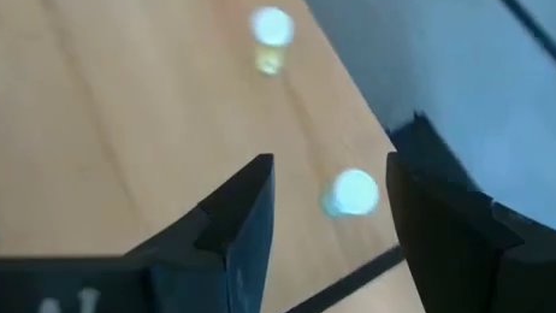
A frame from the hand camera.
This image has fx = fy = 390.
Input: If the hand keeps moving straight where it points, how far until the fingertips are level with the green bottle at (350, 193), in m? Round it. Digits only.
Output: 0.11
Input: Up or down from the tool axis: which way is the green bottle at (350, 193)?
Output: down
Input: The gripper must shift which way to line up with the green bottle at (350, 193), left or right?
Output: right
